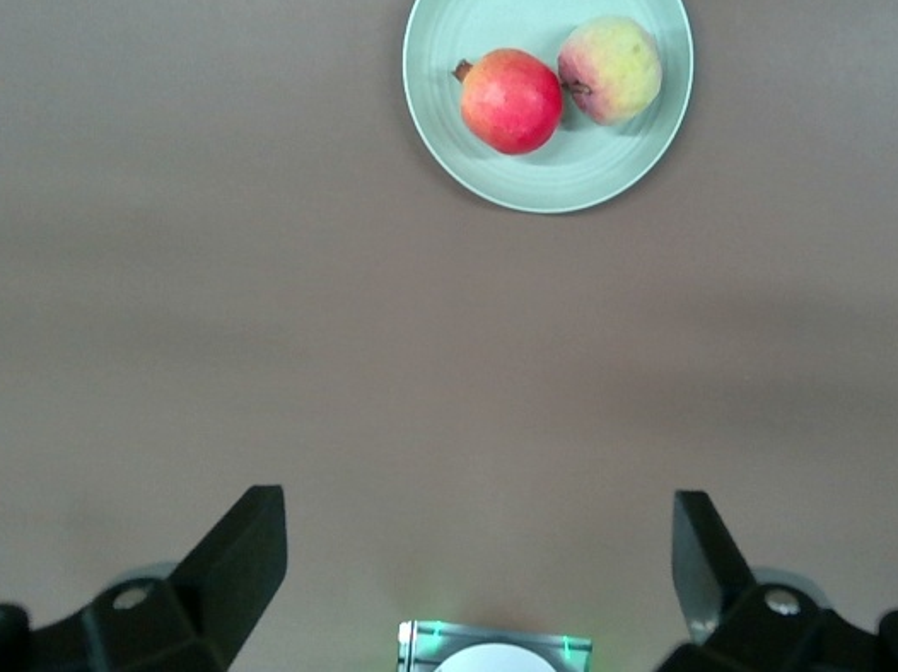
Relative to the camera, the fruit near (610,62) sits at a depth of 46.5 cm.
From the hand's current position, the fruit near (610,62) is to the right.
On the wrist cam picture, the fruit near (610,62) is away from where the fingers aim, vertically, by 16.7 cm up.
